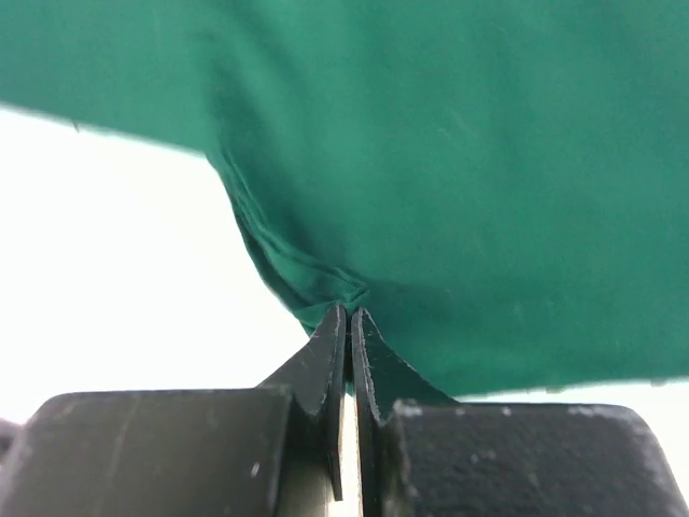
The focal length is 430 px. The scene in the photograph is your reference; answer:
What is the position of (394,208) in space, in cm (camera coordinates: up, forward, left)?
(2.8, 21.2, -2.1)

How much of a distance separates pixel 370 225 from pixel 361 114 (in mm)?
55

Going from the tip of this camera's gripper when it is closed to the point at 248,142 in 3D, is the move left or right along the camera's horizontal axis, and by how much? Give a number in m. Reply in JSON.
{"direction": "left", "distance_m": 0.053}

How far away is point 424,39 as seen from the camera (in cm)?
19.9

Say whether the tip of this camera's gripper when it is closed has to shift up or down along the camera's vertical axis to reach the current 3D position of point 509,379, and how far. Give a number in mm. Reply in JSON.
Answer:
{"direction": "down", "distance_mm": 42}

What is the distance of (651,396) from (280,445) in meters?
0.272

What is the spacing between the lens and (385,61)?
0.669 feet

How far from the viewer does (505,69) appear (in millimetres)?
197

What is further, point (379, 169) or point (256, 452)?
point (379, 169)

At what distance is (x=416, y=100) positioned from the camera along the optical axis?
0.207 meters

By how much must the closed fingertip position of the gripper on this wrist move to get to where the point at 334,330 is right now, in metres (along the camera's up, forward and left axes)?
(0.000, -0.034, 0.004)

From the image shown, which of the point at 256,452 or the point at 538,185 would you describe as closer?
the point at 256,452

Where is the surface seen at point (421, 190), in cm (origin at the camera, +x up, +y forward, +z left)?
(3.7, 21.2, -3.4)

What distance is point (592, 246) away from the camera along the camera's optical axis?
0.213 meters

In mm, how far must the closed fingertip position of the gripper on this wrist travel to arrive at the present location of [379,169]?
90

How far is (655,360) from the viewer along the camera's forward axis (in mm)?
224

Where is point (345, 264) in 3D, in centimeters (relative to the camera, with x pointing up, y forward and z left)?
(0.0, 21.5, 0.4)

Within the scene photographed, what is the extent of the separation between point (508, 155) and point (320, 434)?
0.194m

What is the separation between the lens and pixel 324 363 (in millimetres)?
92

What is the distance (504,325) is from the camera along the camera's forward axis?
22.1 cm

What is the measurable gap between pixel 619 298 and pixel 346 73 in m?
0.180

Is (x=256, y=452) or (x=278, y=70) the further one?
(x=278, y=70)

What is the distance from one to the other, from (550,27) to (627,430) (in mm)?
210

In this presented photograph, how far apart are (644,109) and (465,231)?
0.098 meters

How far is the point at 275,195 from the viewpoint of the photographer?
0.704 ft
